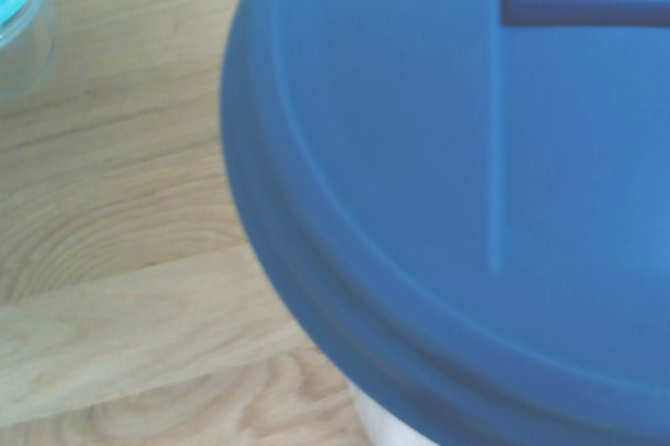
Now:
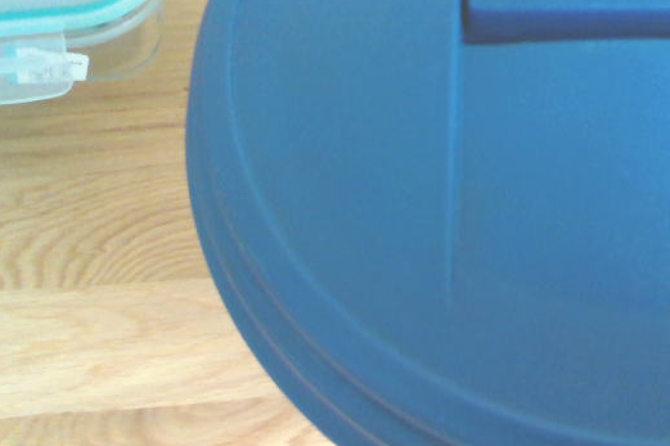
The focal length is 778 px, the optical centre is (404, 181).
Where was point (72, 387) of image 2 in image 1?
[19, 398]
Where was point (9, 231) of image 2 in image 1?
out of view
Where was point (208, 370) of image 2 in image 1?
[153, 358]
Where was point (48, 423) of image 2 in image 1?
[1, 436]
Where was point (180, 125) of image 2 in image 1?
[87, 127]
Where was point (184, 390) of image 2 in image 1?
[131, 380]
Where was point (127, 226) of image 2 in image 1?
[50, 235]
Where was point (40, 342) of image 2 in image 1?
out of view
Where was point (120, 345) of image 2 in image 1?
[60, 349]
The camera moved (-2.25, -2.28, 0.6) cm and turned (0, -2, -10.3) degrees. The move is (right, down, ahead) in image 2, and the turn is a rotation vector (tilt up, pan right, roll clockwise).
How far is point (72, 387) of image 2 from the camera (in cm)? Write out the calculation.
In image 1: (19, 398)
Lens distortion: small
With the camera's turn undone = (19, 398) rotated by (0, 2, 10.3) degrees = (20, 326)
Parallax in y = 326 - 387 = -61 px
Pixels from centre = 326 - 181 = 145 px
Depth = (focal length * move down - pixels from centre * move ahead) / parallax = (778 * (-2.28) - 145 * 0.6) / (-61) = (-1773.84 - 87) / (-61) = -1860.84 / (-61) = 30.5 cm
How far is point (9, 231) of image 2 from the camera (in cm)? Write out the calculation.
In image 1: out of view, so can't triangulate
Estimated depth: about 33.0 cm
